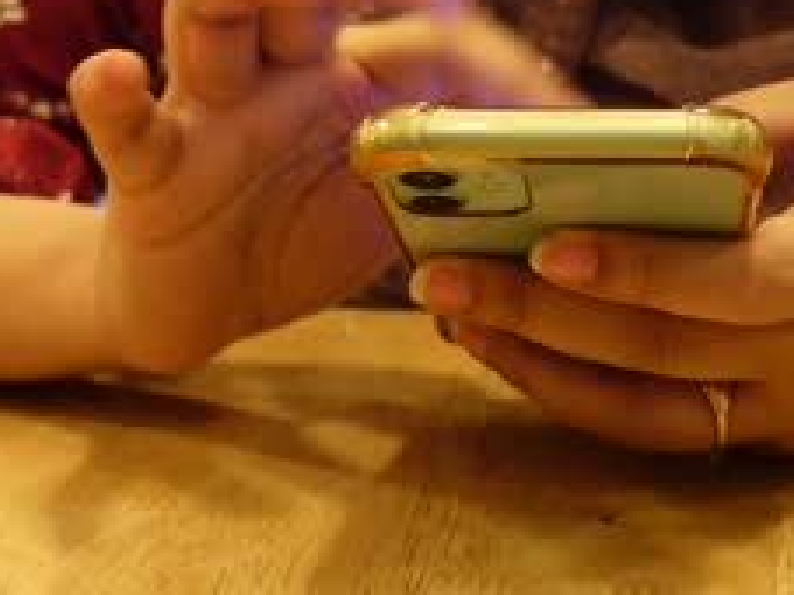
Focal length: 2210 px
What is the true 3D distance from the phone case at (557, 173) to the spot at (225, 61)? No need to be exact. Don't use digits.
One hundred nineteen millimetres
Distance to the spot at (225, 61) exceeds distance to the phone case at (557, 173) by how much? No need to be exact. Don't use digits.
Eighty-six millimetres
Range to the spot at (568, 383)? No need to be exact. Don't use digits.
Five hundred eleven millimetres
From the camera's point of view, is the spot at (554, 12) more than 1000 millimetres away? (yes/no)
No
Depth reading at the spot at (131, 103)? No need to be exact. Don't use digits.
Five hundred nine millimetres
